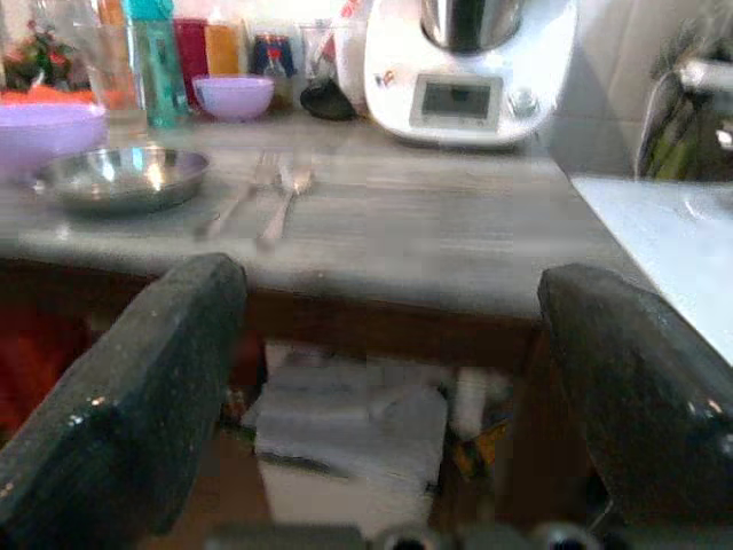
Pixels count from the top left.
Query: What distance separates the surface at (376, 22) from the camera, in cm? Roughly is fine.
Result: Close to 71 centimetres.
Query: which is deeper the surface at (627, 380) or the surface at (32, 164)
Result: The surface at (32, 164) lies farther out.
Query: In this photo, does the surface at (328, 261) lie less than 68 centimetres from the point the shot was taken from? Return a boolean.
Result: True
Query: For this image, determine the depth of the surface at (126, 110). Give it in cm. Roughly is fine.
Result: The surface at (126, 110) sits about 67 centimetres away.
